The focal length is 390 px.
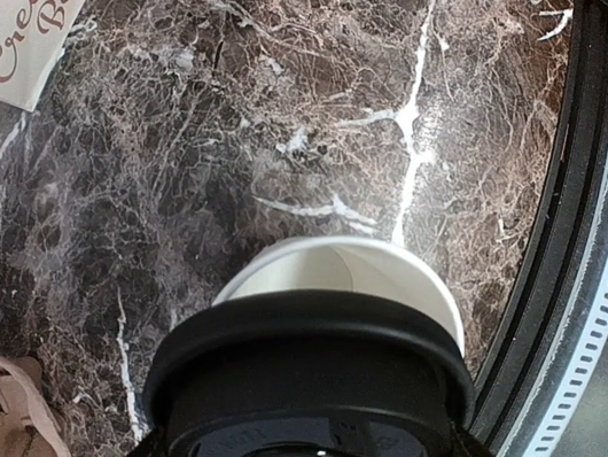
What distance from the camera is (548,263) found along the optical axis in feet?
0.799

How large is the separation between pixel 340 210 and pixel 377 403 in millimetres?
164

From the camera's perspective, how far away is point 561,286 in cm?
24.7

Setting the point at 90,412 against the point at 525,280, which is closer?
the point at 90,412

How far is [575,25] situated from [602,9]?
0.164 feet

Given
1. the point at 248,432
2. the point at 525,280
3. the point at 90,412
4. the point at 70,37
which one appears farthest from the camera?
the point at 525,280

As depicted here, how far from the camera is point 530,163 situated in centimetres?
23.4

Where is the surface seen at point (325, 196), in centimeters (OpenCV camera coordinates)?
(1.2, -1.8, 22.0)

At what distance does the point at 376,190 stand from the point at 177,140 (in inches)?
4.58

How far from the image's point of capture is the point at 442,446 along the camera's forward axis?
70mm

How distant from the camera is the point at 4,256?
200mm

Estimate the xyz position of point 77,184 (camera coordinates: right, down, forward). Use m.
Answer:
(-0.132, -0.026, 0.203)

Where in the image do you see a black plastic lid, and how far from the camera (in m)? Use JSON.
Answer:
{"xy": [308, 411], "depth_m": 0.063}

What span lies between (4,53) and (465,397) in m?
0.231

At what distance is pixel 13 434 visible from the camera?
0.202m

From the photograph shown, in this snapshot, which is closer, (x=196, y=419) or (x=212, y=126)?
(x=196, y=419)

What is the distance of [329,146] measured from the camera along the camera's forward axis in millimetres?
218

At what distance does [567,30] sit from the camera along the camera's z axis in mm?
229
